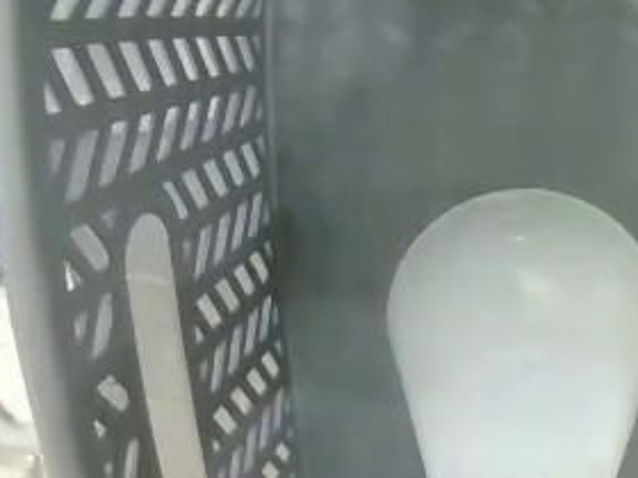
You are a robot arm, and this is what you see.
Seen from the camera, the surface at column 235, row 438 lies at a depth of 9 in.
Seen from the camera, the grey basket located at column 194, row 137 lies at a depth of 8 in.
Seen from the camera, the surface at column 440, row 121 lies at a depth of 10 in.
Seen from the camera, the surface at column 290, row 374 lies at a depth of 11 in.
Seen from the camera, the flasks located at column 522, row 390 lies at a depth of 7 in.
